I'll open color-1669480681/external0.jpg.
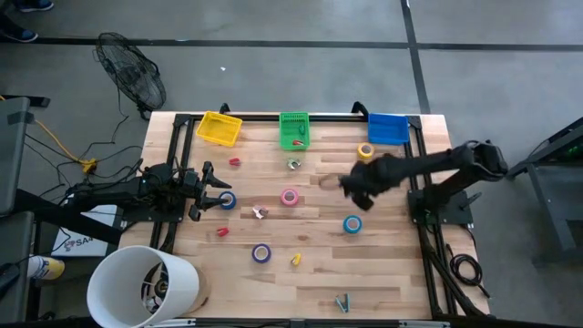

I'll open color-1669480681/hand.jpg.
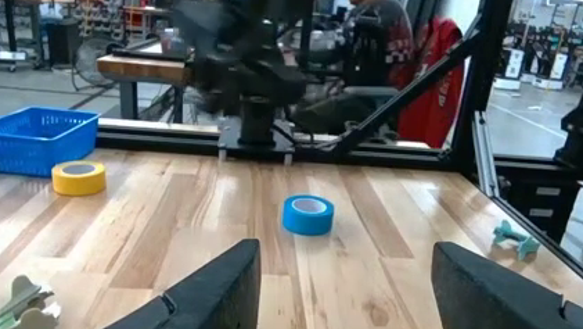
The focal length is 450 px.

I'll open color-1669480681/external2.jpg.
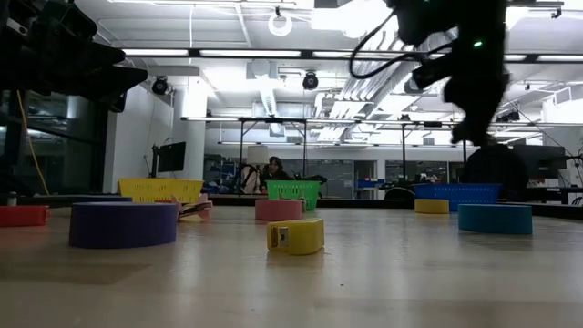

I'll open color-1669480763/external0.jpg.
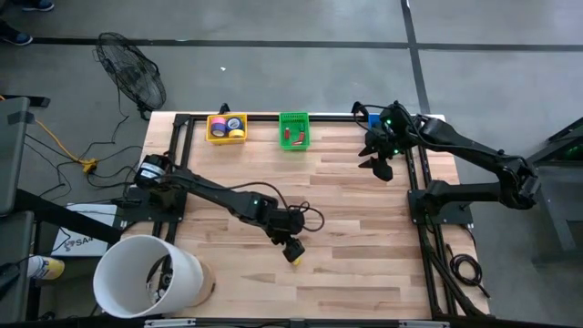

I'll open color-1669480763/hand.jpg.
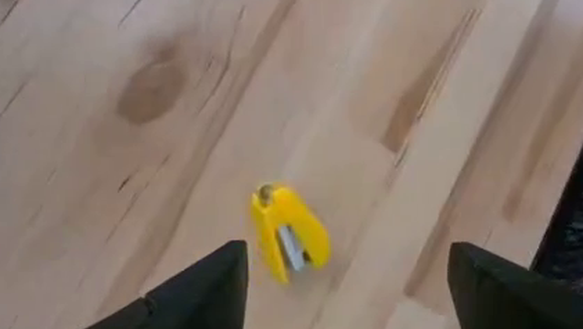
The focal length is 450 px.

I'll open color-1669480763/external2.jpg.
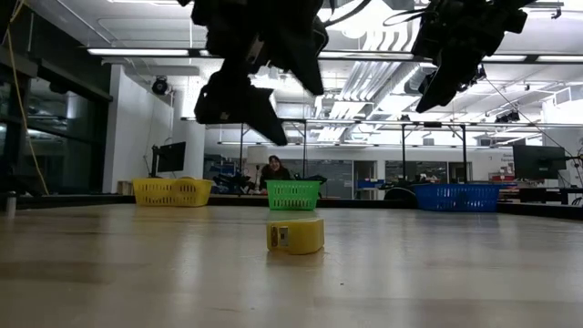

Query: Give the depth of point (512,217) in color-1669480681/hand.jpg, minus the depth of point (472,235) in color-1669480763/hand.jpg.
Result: 38.2 centimeters.
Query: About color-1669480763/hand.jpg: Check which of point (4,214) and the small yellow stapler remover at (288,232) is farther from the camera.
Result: The small yellow stapler remover at (288,232).
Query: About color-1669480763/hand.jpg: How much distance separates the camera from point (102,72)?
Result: Roughly 15.4 centimeters.
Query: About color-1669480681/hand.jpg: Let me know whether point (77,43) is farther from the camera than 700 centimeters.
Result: No.
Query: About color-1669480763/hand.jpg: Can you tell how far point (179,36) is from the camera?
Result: Roughly 16.5 centimeters.
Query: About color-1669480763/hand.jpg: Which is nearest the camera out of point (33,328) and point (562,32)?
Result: Point (33,328).
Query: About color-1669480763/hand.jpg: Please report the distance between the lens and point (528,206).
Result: Roughly 27.2 centimeters.
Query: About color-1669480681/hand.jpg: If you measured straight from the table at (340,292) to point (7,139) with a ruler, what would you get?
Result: Roughly 48.3 centimeters.
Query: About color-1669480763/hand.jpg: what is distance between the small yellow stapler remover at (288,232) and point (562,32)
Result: Roughly 22.4 centimeters.
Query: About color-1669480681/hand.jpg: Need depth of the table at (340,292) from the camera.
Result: Roughly 42.4 centimeters.
